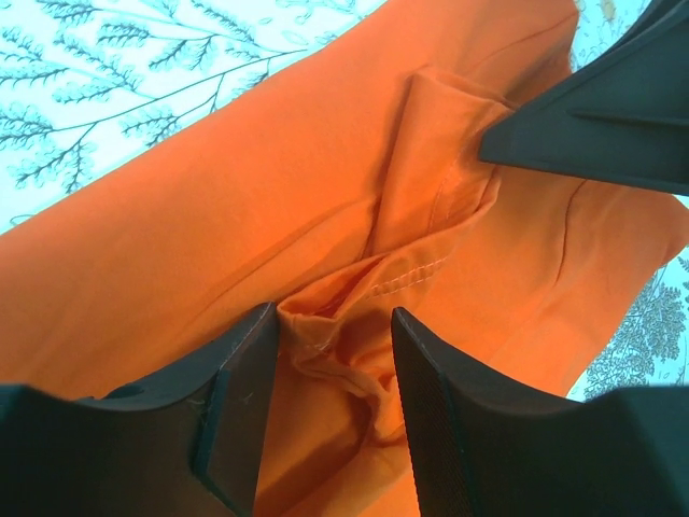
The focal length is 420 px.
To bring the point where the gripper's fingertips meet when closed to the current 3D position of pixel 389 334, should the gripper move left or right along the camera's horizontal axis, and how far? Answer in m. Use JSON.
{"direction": "right", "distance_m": 0.021}

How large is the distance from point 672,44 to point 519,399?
0.502ft

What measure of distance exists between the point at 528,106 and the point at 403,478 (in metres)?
0.16

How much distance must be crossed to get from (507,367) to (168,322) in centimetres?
15.3

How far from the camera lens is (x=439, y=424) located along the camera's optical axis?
7.8cm

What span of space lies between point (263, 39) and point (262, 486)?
16.7cm

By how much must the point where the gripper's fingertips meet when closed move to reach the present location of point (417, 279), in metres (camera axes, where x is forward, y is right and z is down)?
(0.006, 0.031, -0.012)

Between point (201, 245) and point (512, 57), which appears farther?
point (512, 57)

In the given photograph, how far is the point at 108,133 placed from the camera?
135 millimetres

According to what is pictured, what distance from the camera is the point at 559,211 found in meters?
0.23

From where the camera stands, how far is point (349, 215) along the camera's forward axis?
0.17 meters

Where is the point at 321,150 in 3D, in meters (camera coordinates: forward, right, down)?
(0.162, -0.006, -0.043)

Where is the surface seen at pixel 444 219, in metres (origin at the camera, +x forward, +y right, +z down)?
(0.178, 0.045, -0.018)

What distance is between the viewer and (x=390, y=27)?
18.2 cm

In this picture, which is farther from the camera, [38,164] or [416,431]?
[38,164]

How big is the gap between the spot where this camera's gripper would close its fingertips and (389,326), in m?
0.02

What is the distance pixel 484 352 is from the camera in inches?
7.51

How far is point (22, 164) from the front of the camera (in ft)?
0.40

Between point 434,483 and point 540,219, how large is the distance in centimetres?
17.6

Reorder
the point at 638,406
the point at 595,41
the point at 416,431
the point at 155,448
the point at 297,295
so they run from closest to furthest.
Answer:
the point at 638,406
the point at 155,448
the point at 416,431
the point at 297,295
the point at 595,41

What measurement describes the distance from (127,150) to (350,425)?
0.423 feet

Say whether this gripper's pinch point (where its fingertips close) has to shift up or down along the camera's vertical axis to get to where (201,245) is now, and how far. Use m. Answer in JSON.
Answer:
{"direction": "up", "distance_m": 0.024}

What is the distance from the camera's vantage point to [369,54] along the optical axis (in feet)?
0.57

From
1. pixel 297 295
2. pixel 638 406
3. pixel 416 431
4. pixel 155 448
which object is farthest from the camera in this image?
pixel 297 295

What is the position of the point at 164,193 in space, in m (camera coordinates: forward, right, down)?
(0.135, -0.055, -0.022)

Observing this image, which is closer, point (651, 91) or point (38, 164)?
point (38, 164)

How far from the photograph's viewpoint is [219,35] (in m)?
0.15
